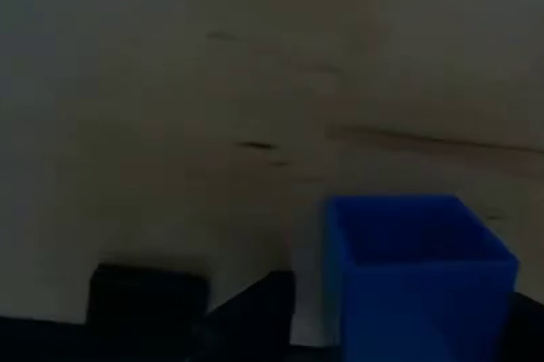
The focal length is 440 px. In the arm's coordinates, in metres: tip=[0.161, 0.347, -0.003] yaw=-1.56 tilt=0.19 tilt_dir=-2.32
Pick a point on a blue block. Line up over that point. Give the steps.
Blue block: pixel (420, 269)
Where the gripper would land: (381, 288)
Gap right in the picture ≈ 0.000 m
Gap up in the picture ≈ 0.024 m
Picture right, in the arm's axes = (cos(yaw), sin(yaw)) = (cos(-1.56), sin(-1.56)) = (0.011, -1.000)
Picture up, in the arm's axes = (-sin(yaw), cos(yaw)) = (1.000, 0.011)
Move = gap right · picture right + gap up · picture up = 0.000 · (0.011, -1.000) + 0.024 · (1.000, 0.011) = (0.024, 0.000) m
New position = tip + move = (0.161, 0.347) + (0.024, 0.000) = (0.185, 0.347) m
Length of the move = √(0.024² + 0.000²) = 0.024 m
Already lined up (within 0.02 m)? 0.024 ≥ 0.02, so no
